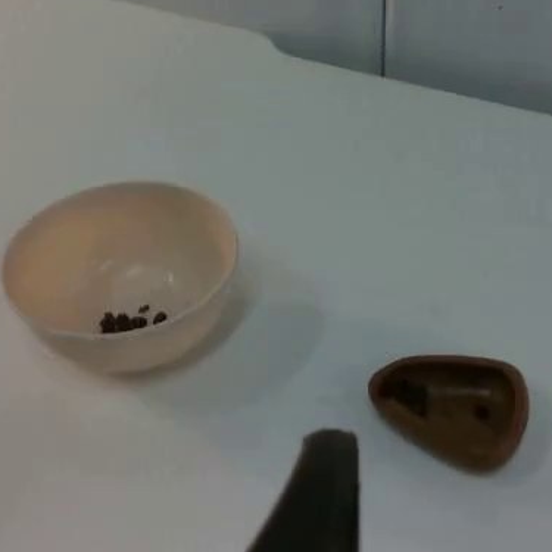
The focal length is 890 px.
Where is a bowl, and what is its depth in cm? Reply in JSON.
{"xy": [119, 253], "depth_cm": 62.4}
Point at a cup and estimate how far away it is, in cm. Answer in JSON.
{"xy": [454, 411], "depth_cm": 53.9}
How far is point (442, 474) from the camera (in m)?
0.51
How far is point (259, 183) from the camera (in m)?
0.73
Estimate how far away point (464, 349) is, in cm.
58.6
